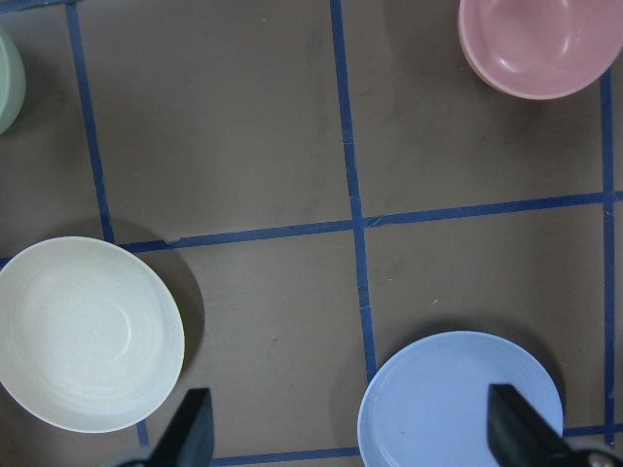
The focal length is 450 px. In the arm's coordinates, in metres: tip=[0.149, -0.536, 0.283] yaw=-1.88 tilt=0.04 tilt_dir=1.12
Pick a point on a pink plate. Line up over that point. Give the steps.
Pink plate: at (535, 49)
Going straight down, the gripper lands at: (339, 266)
Gap right in the image ≈ 0.179 m
Gap up in the image ≈ 0.199 m
Image right, in the arm's axes = (cos(yaw), sin(yaw)) = (cos(-1.88), sin(-1.88)) = (-0.304, -0.953)
Image up, in the arm's axes = (-sin(yaw), cos(yaw)) = (0.953, -0.304)
Move = gap right * image right + gap up * image up = 0.179 * (-0.304, -0.953) + 0.199 * (0.953, -0.304) = (0.135, -0.231) m
Target = tip + move = (0.149, -0.536) + (0.135, -0.231) = (0.284, -0.767) m
Length of the move = sqrt(0.135^2 + (-0.231)^2) = 0.268 m
Lined up already (within 0.02 m)? 0.268 >= 0.02, so no
